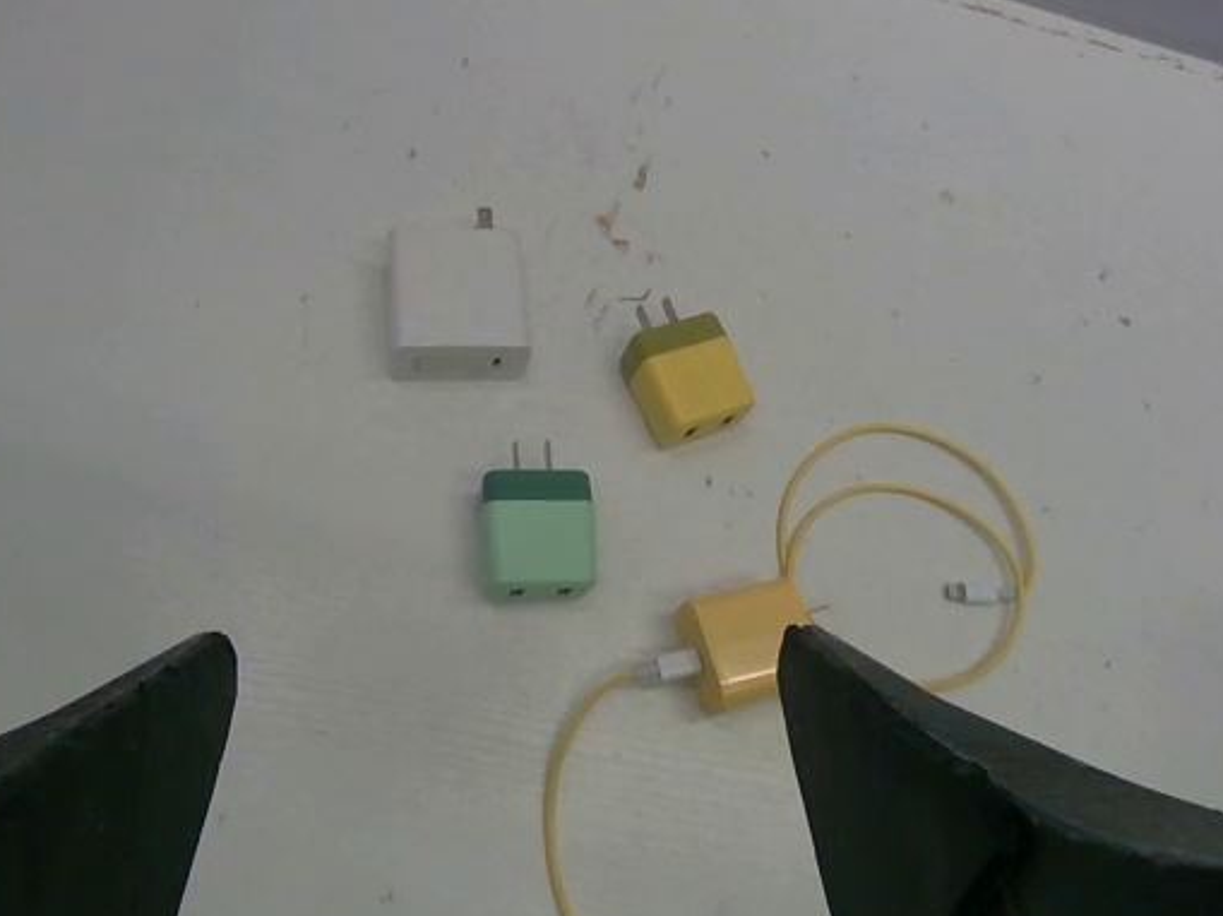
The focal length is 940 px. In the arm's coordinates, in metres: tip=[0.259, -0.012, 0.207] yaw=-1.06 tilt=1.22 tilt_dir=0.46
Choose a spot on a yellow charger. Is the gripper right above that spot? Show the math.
Yellow charger: at (681, 366)
Spot straight below the gripper: (440, 764)
Gap right in the image ≈ 0.087 m
Gap up in the image ≈ 0.154 m
Image right, in the arm's axes = (cos(yaw), sin(yaw)) = (cos(-1.06), sin(-1.06)) = (0.489, -0.872)
Image up, in the arm's axes = (-sin(yaw), cos(yaw)) = (0.872, 0.489)
Move = gap right × image right + gap up × image up = 0.087 × (0.489, -0.872) + 0.154 × (0.872, 0.489) = (0.177, -0.001) m
New position = tip + move = (0.259, -0.012) + (0.177, -0.001) = (0.436, -0.013) m
Distance to move = √(0.177² + (-0.001)²) = 0.177 m
Lined up (within 0.02 m)? 0.177 ≥ 0.02, so no
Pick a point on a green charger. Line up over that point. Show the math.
Green charger: at (537, 510)
Spot straight below the gripper: (440, 764)
Gap right in the image ≈ 0.029 m
Gap up in the image ≈ 0.088 m
Image right, in the arm's axes = (cos(yaw), sin(yaw)) = (cos(-1.06), sin(-1.06)) = (0.489, -0.872)
Image up, in the arm's axes = (-sin(yaw), cos(yaw)) = (0.872, 0.489)
Move = gap right × image right + gap up × image up = 0.029 × (0.489, -0.872) + 0.088 × (0.872, 0.489) = (0.091, 0.018) m
New position = tip + move = (0.259, -0.012) + (0.091, 0.018) = (0.350, 0.006) m
Distance to move = √(0.091² + 0.018²) = 0.093 m
Lined up to begin with (within 0.02 m)? 0.093 ≥ 0.02, so no
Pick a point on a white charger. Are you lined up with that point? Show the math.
White charger: at (457, 277)
Spot straight below the gripper: (440, 764)
Gap right in the image ≈ -0.004 m
Gap up in the image ≈ 0.185 m
Image right, in the arm's axes = (cos(yaw), sin(yaw)) = (cos(-1.06), sin(-1.06)) = (0.489, -0.872)
Image up, in the arm's axes = (-sin(yaw), cos(yaw)) = (0.872, 0.489)
Move = gap right × image right + gap up × image up = -0.004 × (0.489, -0.872) + 0.185 × (0.872, 0.489) = (0.159, 0.094) m
New position = tip + move = (0.259, -0.012) + (0.159, 0.094) = (0.418, 0.082) m
Distance to move = √(0.159² + 0.094²) = 0.185 m
Lined up (within 0.02 m)? 0.185 ≥ 0.02, so no
